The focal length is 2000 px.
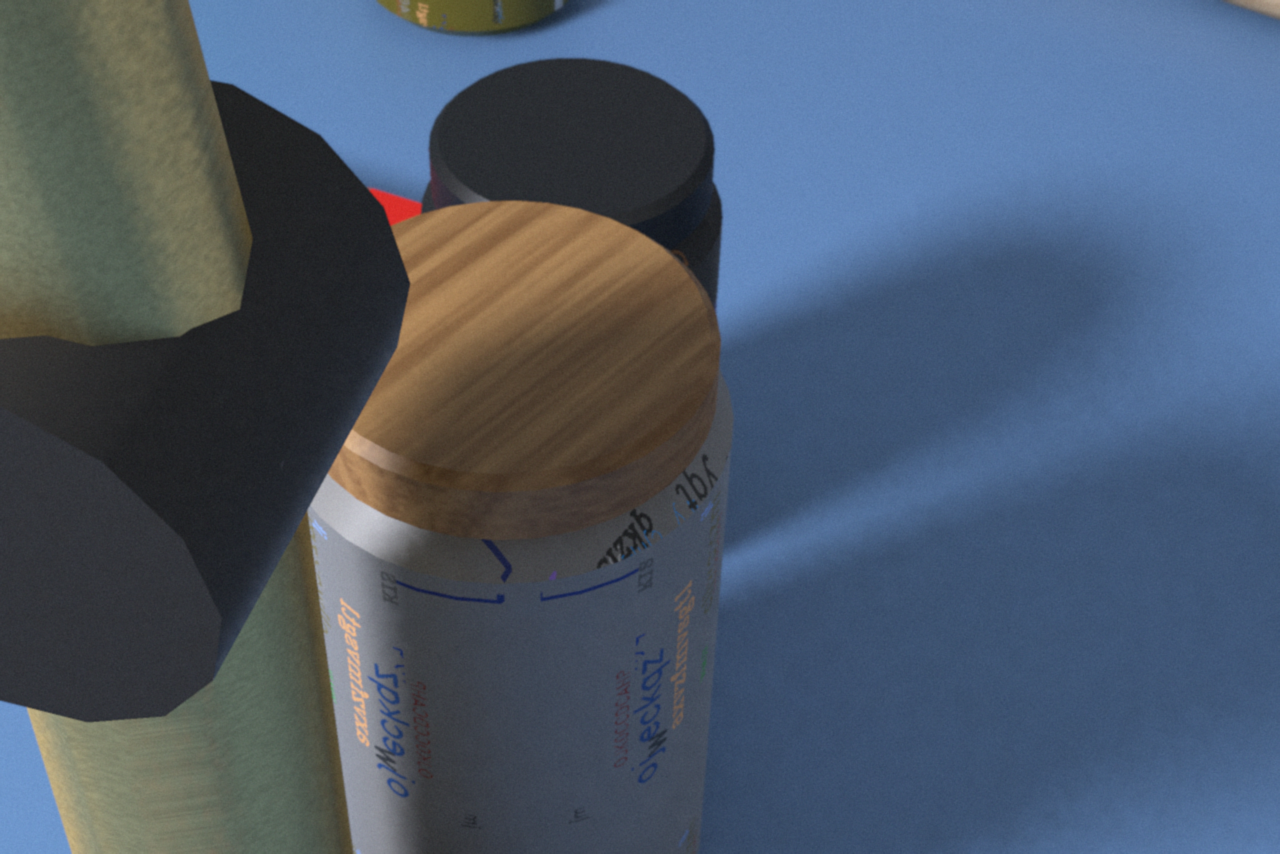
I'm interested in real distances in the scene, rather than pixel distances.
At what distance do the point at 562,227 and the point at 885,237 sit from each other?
25.1cm

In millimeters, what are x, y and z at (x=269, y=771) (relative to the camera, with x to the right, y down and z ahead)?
(-51, 48, 277)

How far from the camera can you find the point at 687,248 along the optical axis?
42.6 centimetres

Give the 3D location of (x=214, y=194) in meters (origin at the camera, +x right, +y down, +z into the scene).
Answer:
(-0.047, -0.026, 0.221)

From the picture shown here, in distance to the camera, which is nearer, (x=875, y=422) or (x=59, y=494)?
(x=59, y=494)

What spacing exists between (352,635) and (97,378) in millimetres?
137

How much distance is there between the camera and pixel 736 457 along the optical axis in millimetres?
522

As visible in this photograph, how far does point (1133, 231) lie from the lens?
1.944ft

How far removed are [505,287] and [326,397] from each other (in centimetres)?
10.2

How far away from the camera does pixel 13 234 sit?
0.672 ft

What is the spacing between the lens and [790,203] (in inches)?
23.54

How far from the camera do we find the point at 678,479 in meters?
0.331

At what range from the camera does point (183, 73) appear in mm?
211

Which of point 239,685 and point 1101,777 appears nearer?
point 239,685

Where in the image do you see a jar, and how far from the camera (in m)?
(530,545), 0.320 m

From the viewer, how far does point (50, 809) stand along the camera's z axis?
439 mm

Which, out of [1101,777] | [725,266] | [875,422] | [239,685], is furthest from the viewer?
[725,266]

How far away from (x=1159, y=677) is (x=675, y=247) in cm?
15.8
